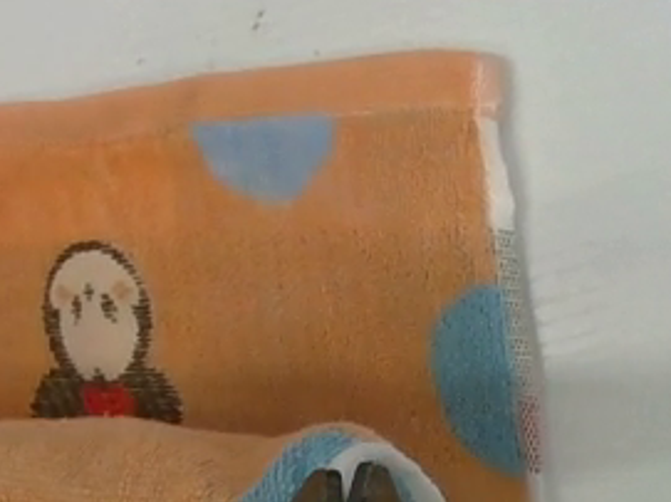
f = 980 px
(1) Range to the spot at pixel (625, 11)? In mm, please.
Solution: Approx. 233 mm.
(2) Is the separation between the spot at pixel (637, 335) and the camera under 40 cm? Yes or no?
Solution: Yes.
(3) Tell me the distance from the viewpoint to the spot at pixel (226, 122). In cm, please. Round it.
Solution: Approx. 27 cm.
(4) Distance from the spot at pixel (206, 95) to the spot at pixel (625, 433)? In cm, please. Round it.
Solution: Approx. 14 cm.
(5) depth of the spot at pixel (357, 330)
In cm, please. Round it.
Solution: Approx. 25 cm.
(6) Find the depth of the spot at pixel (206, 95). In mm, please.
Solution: Approx. 269 mm.
